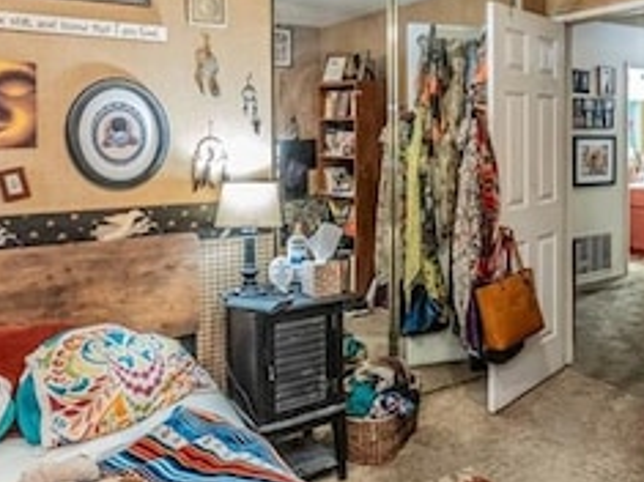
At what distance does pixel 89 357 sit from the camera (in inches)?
94.4

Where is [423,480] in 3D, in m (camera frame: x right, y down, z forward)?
(0.45, 0.95, 2.76)

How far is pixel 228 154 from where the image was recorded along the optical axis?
3064 millimetres

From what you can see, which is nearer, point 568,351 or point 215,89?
point 215,89

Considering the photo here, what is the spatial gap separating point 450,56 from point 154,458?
2.40m

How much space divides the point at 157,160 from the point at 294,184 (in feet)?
2.17

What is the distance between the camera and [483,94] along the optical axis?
10.5ft

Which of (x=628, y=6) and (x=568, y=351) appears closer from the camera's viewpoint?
(x=628, y=6)

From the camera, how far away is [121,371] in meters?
2.40

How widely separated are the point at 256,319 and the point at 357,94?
4.73 feet

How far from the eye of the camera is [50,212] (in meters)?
2.84

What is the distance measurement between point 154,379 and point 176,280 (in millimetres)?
614

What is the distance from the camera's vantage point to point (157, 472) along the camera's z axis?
1871 mm

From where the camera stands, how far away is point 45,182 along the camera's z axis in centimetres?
282

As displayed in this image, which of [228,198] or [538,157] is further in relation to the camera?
[538,157]

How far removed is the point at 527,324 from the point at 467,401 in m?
0.53

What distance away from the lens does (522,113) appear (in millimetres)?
3277

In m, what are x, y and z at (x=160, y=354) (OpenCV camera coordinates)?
(-0.49, 0.36, 2.53)

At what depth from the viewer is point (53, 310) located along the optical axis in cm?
280

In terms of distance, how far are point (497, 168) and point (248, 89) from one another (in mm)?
1229

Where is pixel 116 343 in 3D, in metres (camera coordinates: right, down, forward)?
(-0.61, 0.31, 2.47)
